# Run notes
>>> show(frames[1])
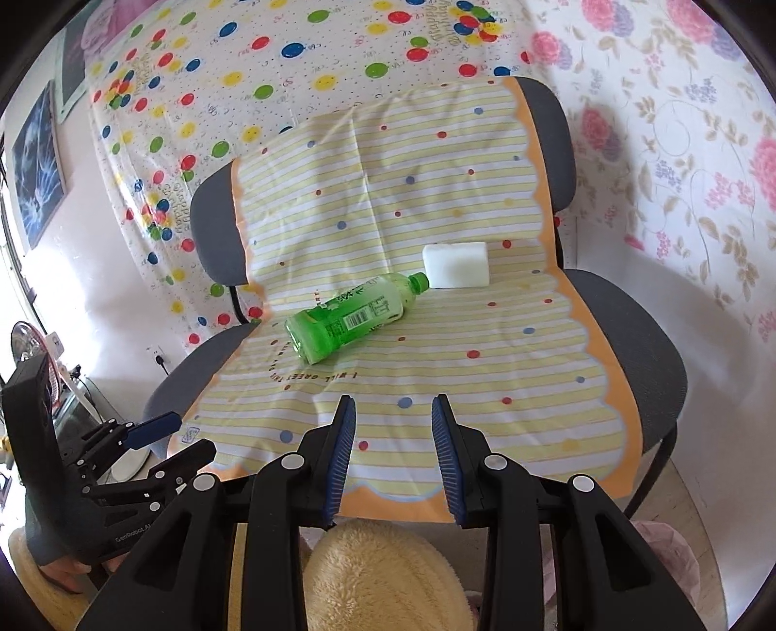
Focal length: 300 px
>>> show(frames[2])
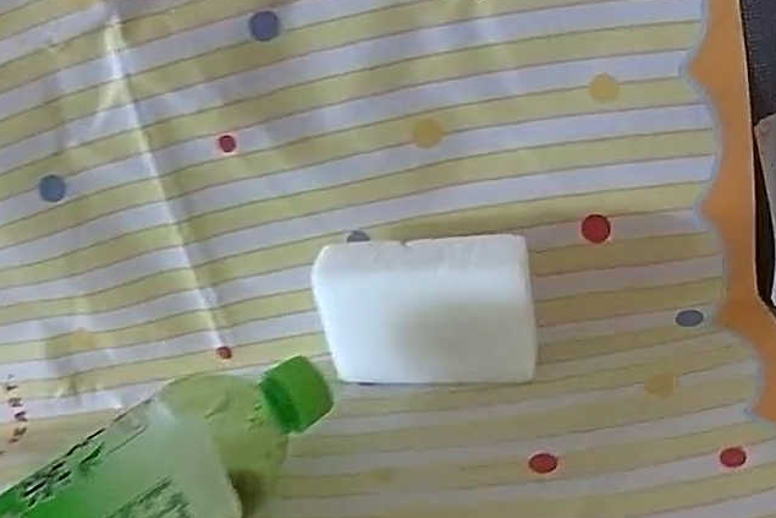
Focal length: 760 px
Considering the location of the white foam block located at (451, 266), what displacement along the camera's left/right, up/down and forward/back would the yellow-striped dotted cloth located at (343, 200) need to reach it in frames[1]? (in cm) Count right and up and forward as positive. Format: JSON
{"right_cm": 17.5, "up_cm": -11.8, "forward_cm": -0.9}

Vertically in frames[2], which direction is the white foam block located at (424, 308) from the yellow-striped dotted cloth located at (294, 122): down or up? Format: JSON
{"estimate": "down"}

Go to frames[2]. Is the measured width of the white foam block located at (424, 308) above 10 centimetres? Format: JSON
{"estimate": false}

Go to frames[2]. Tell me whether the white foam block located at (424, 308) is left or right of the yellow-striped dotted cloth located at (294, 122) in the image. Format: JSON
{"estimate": "right"}

